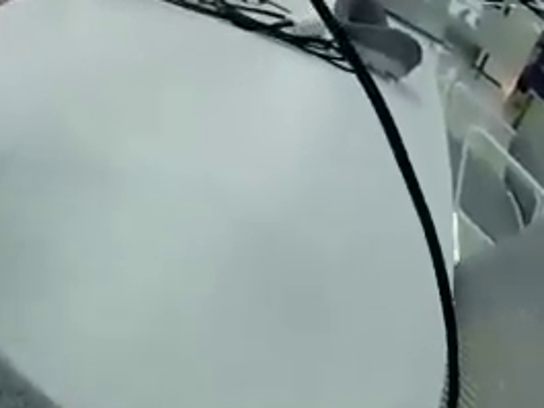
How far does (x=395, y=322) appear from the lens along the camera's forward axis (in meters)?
0.220

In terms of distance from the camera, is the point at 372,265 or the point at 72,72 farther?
the point at 72,72

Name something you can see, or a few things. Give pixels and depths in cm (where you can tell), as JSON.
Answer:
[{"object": "black cable", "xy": [450, 324]}, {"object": "white table", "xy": [171, 199], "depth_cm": 21.6}]

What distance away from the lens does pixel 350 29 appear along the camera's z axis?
605 millimetres

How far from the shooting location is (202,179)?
240 mm

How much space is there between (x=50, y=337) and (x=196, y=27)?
1.431 ft

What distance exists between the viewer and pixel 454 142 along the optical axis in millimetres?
1400

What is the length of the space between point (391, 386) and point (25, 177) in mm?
203

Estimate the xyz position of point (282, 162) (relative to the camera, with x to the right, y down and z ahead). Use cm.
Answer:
(0.8, -2.7, 29.1)

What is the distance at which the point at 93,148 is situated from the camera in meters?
0.227

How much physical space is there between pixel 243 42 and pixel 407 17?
6184mm

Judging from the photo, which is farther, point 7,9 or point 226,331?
point 7,9

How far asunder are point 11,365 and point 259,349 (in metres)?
0.096

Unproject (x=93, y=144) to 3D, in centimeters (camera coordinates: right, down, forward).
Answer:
(-9.7, -3.6, 23.0)

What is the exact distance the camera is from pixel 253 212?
235mm

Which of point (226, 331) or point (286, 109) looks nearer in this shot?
point (226, 331)

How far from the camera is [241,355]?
0.163m

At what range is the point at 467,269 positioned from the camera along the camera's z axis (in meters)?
0.297
